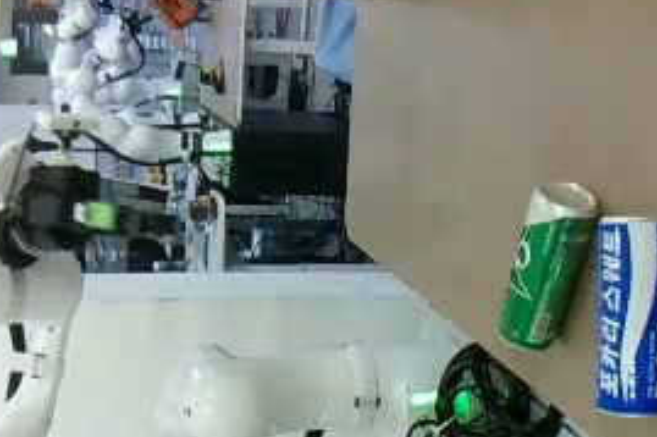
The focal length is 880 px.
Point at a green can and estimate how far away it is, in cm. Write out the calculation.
Position in the image: (550, 267)
Endpoints: (523, 346), (571, 185)
Size in pixels = sqrt((571 - 523)**2 + (346 - 185)**2) = 168 px
True size ~ 13.9 cm
Depth = focal length * true size / size in pixels = 880 * 13.9 / 168 = 72.8 cm
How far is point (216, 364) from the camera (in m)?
1.066
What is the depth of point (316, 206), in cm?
349.6
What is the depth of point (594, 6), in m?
0.658
